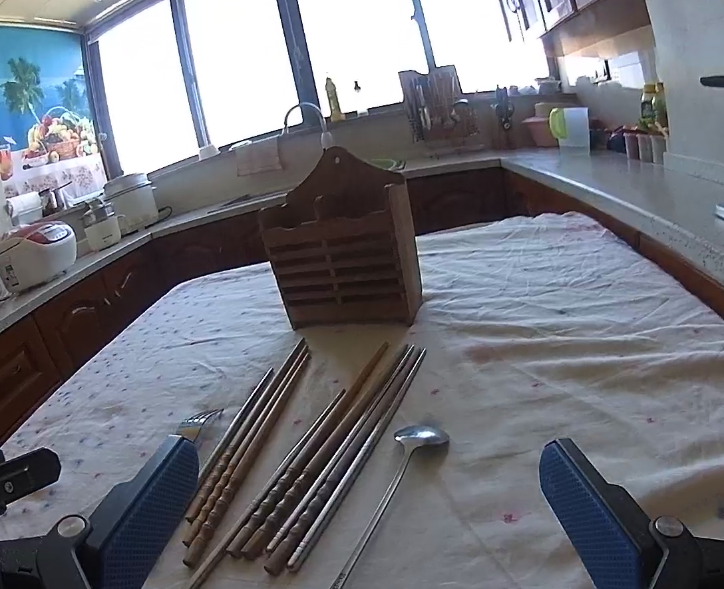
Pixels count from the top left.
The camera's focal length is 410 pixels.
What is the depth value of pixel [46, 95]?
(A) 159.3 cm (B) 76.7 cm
A
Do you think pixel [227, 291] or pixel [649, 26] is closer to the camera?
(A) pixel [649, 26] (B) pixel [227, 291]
B
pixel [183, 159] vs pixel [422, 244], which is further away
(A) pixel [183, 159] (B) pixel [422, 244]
A
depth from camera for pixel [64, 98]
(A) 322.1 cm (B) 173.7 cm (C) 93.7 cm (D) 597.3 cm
B
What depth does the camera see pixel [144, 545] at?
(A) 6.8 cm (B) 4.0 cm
A
